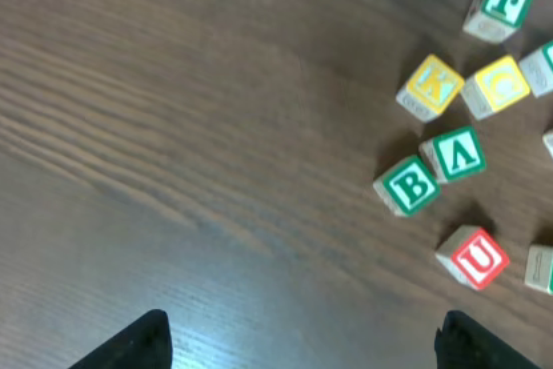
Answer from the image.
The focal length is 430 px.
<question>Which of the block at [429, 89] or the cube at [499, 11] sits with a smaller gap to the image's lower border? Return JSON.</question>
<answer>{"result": "the block"}</answer>
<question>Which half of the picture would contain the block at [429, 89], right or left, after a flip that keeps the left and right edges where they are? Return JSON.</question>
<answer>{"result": "right"}</answer>
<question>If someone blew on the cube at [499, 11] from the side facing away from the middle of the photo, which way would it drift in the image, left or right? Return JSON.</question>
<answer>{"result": "left"}</answer>
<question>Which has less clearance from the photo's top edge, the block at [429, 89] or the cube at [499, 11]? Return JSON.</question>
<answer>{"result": "the cube"}</answer>
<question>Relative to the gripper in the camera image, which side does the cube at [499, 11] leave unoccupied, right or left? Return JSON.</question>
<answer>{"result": "left"}</answer>
